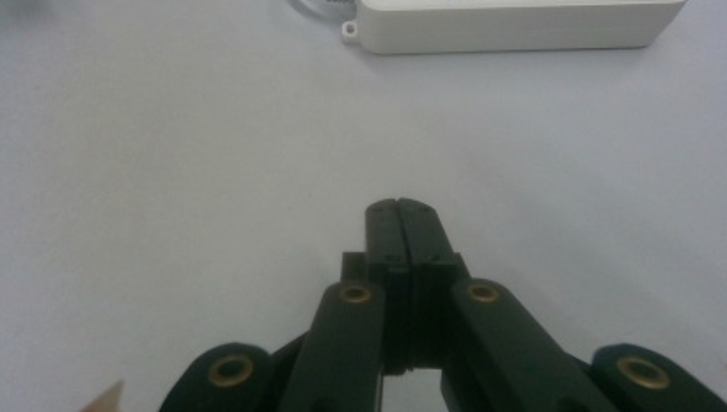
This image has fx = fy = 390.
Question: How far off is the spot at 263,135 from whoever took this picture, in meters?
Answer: 0.186 m, roughly.

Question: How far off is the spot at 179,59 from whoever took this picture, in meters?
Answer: 0.209 m, roughly.

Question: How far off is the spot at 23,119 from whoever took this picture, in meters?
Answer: 0.189 m, roughly.

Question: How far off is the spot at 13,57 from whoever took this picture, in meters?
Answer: 0.208 m, roughly.

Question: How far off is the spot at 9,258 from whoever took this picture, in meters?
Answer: 0.158 m, roughly.

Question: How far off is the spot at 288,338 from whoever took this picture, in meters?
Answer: 0.145 m, roughly.

